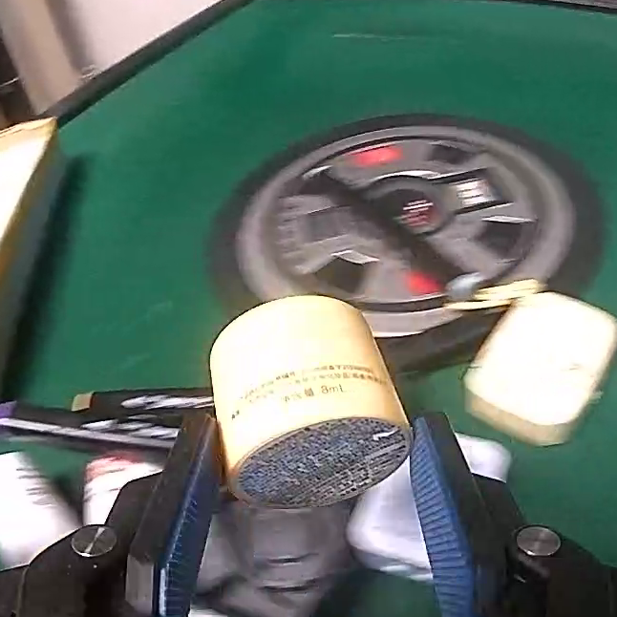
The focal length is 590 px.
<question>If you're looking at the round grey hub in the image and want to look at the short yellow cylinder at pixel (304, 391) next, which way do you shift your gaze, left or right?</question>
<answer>Left.</answer>
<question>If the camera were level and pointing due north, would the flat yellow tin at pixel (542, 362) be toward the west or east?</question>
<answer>East.</answer>
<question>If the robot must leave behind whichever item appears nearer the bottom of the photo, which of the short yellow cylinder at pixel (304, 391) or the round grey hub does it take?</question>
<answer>The round grey hub.</answer>
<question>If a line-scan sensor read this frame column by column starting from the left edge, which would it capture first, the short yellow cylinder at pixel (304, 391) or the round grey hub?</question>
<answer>The short yellow cylinder.</answer>
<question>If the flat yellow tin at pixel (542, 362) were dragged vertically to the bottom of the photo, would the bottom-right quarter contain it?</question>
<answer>Yes.</answer>
